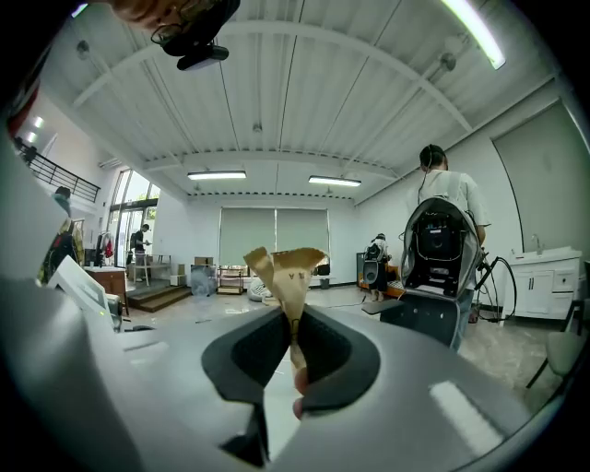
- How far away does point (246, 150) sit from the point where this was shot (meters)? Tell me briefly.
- Measured from the camera, point (246, 150) is 2.20 m away.
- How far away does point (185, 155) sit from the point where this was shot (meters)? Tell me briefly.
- Measured from the camera, point (185, 155) is 2.01 m away.
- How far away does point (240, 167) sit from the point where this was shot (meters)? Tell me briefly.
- Measured from the camera, point (240, 167) is 2.68 m away.
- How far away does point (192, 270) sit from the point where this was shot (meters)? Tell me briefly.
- Measured from the camera, point (192, 270) is 3.08 m away.
